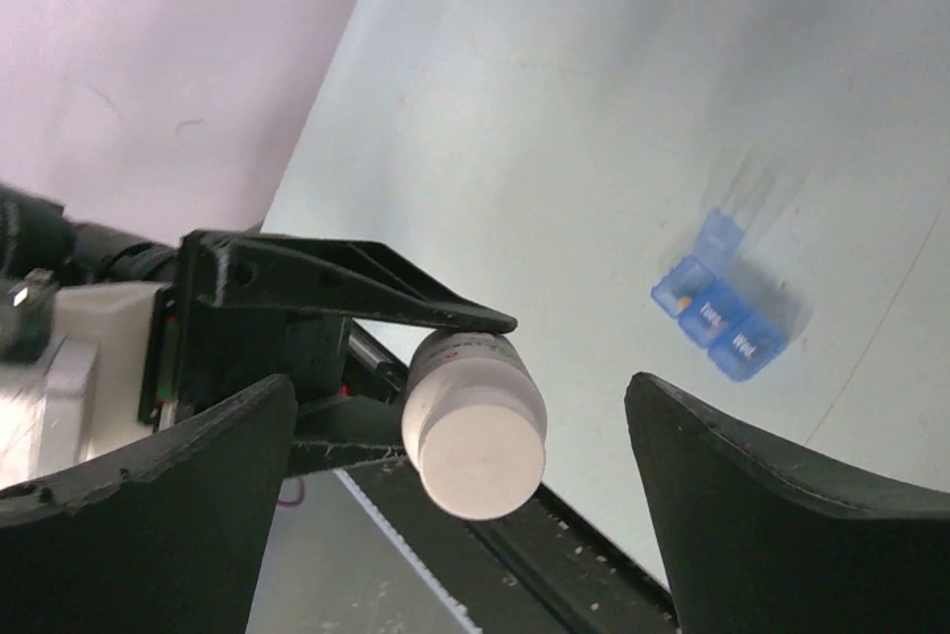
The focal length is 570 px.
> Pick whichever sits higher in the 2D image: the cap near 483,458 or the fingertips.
The fingertips.
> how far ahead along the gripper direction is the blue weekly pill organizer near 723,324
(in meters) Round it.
Roughly 0.14 m.
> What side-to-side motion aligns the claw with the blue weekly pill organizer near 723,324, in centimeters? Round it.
17 cm right.
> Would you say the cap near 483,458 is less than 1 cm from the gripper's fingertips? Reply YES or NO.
NO.
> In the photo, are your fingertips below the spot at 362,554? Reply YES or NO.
NO.
